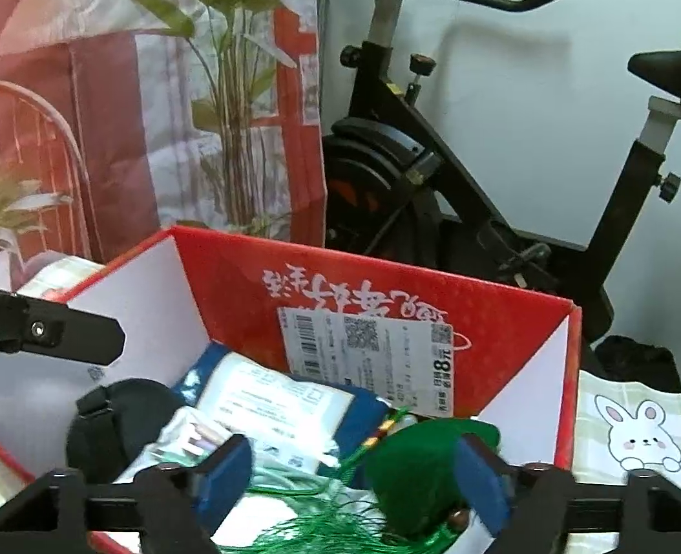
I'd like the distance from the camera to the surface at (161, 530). approximately 63 mm
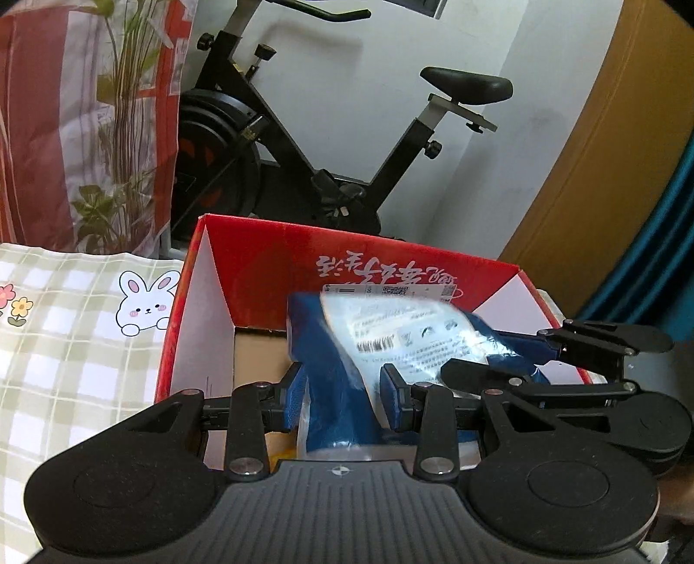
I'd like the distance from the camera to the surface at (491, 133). approximately 888 mm
